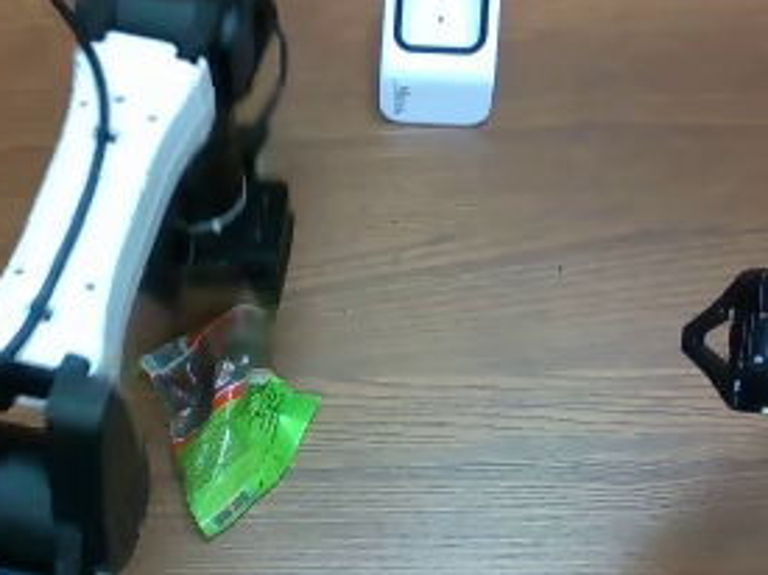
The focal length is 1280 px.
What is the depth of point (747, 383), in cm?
60.0
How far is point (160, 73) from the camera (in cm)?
59.2
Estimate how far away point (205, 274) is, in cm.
77.0
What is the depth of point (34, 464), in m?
0.587
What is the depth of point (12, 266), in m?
0.562
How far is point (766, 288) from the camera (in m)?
0.593
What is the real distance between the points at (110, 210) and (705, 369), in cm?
30.7
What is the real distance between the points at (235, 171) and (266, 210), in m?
0.054
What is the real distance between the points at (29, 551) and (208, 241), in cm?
23.9
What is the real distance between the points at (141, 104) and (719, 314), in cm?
29.8
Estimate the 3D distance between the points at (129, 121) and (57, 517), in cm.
18.4
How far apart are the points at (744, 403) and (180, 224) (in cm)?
32.9
